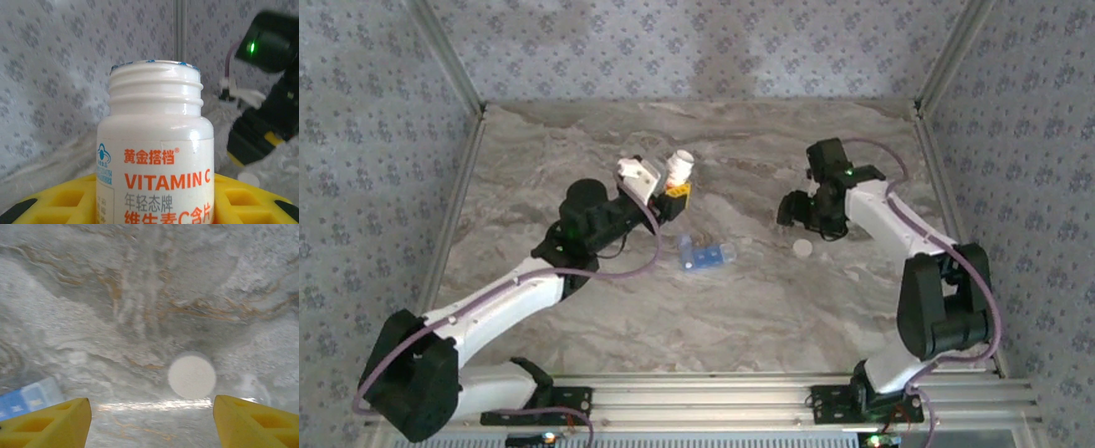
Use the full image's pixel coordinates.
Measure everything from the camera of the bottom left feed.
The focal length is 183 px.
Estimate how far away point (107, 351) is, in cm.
18.8
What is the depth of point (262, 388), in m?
0.160
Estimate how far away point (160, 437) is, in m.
0.192
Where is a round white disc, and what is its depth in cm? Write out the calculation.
Location: (191, 376)
Edges: (174, 359), (210, 394)
Apparent span = √((210 - 174)² + (394 - 359)²) = 50 px
Real span ≈ 4.2 cm
Distance from the camera = focal length · real span / apparent span = 183 · 4.2 / 50 = 15.4 cm
